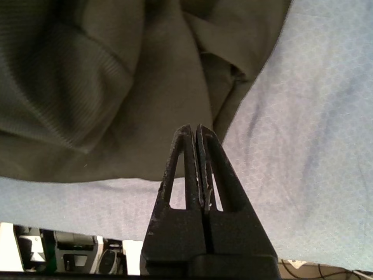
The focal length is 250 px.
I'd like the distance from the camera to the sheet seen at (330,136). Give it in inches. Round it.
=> 10
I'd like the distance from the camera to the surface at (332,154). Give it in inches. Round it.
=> 10
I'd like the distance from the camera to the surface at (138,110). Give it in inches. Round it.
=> 8
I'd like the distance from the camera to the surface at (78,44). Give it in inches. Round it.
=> 6
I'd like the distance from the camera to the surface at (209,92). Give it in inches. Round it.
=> 9
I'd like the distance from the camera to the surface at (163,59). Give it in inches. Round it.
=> 7
